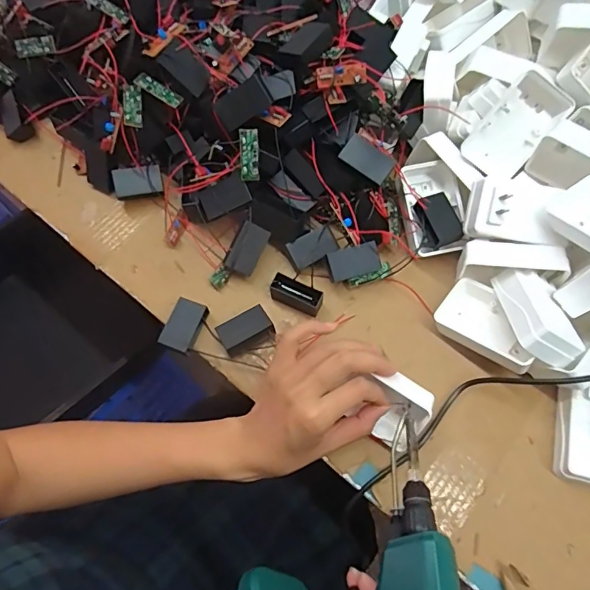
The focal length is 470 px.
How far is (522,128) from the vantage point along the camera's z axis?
454mm

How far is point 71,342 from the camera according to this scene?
0.857 m

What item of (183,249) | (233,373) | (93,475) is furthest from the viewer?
(183,249)

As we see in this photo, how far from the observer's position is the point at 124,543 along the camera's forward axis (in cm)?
44.3

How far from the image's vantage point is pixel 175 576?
442mm

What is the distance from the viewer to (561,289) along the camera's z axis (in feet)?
1.352

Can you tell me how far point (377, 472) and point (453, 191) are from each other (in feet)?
0.912

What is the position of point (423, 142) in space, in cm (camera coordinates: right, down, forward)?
(12.7, -15.0, 46.7)

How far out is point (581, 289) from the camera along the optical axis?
0.391 m

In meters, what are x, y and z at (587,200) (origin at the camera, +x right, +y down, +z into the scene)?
(0.255, -0.082, 0.412)

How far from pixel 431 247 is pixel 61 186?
1.308 feet

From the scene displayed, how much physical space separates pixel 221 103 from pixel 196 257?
0.497ft

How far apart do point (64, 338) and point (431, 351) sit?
2.237 feet

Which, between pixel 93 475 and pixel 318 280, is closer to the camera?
pixel 93 475

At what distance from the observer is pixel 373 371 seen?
0.370m

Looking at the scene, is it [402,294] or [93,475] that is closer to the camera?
[93,475]

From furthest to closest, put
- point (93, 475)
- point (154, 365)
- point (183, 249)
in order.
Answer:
1. point (154, 365)
2. point (183, 249)
3. point (93, 475)

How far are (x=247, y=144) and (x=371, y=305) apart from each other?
19.1 cm

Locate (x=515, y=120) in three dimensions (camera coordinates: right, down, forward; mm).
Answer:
(211, -167, 453)

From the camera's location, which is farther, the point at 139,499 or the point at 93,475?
the point at 139,499

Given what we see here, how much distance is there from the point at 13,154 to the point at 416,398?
1.661 feet

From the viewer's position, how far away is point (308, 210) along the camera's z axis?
468 mm

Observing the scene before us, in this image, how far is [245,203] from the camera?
45.0cm
